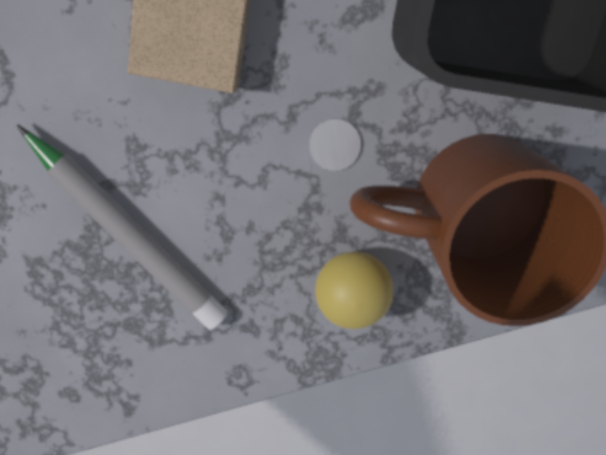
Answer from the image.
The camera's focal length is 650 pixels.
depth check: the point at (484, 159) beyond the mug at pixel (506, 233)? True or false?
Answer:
False
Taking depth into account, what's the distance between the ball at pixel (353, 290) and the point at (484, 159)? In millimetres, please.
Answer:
Approximately 85 mm
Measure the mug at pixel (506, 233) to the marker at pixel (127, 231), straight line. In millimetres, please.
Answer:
Approximately 195 mm
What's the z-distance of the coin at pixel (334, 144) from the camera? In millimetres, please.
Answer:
Approximately 330 mm
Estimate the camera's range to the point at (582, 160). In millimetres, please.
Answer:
Approximately 333 mm
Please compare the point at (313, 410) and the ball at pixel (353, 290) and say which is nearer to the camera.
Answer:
The ball at pixel (353, 290)
